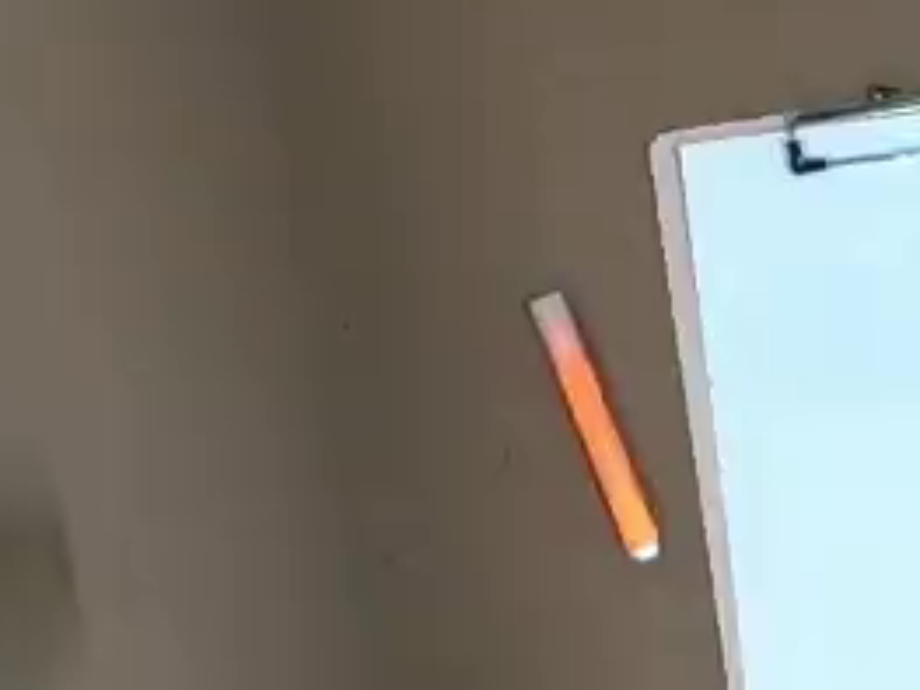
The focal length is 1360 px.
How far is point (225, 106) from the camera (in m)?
0.64
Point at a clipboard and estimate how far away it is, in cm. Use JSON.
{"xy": [907, 267], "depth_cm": 63.3}
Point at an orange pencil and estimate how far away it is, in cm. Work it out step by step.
Position in the image: (564, 348)
Endpoints: (544, 294), (648, 558)
Apparent size = sqrt((648 - 544)^2 + (558 - 294)^2) = 284 px
Actual size: about 13.4 cm
Distance from the camera = focal length * actual size / apparent size = 1360 * 13.4 / 284 = 64.2 cm
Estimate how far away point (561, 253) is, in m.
0.64
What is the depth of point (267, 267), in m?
0.64
